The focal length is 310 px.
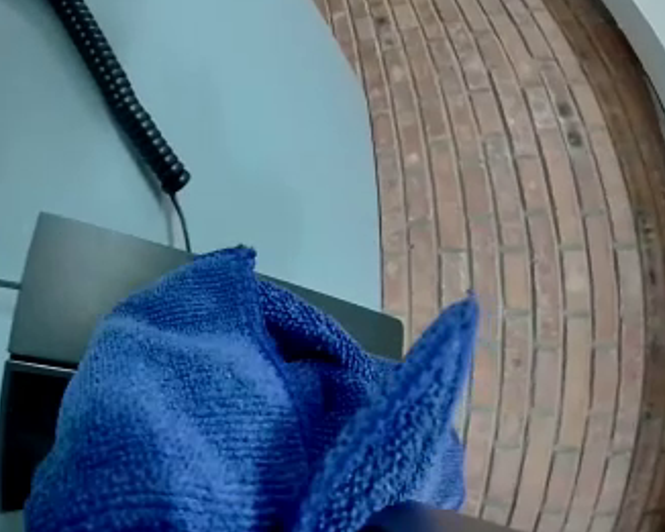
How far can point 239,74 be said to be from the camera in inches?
8.36

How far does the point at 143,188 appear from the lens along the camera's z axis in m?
0.13

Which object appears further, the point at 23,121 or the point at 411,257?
the point at 411,257

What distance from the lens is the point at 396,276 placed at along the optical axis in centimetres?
68.3

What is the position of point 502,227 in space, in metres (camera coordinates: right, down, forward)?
(0.333, -0.079, 0.615)

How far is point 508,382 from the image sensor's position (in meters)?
0.56

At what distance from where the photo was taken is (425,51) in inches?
29.00

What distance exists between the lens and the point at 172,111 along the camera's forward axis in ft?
0.48

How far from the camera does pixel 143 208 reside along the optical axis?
12.9 centimetres

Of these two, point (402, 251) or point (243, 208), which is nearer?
point (243, 208)

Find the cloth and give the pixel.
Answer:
[227,427]

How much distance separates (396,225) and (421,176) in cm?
12.0

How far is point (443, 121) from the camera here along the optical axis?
27.40 inches

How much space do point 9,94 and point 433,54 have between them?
88.1 centimetres

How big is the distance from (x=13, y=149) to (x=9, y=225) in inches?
1.20

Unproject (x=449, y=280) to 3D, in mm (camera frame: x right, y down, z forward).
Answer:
(234, 25, 638)

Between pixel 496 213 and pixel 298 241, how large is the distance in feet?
1.67
